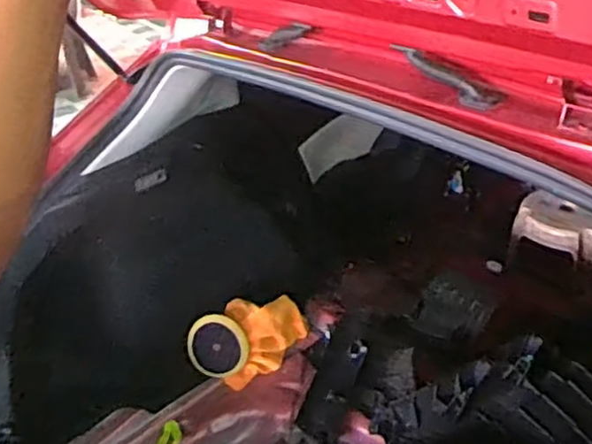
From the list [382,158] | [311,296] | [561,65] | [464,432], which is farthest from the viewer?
[382,158]

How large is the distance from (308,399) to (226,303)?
1.044 feet

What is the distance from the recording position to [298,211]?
2.001 meters

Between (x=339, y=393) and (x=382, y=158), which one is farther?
(x=382, y=158)

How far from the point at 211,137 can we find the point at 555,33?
3.236ft

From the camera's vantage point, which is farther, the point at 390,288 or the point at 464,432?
the point at 390,288

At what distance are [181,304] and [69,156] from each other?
0.439 metres

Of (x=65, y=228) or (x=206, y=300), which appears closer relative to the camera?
(x=65, y=228)

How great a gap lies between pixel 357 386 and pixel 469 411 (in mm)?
265

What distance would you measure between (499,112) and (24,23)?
71.6 centimetres

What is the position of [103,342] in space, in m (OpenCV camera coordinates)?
(-0.435, 0.274, 1.561)

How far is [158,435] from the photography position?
1.606 metres

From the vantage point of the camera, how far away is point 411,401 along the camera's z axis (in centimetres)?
143.9

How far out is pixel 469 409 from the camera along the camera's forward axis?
1368mm

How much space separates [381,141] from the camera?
2.164 m

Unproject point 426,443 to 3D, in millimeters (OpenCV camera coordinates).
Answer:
(266, 451, 1380)

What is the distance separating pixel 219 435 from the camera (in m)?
1.599

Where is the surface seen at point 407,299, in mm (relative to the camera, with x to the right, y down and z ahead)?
(320, 222, 1949)

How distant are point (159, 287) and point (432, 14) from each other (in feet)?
3.311

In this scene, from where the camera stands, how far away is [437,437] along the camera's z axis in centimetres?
137.3

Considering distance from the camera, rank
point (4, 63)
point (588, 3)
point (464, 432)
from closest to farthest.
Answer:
point (4, 63)
point (588, 3)
point (464, 432)

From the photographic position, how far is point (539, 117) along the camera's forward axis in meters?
0.792

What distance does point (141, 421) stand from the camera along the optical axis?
1625 mm
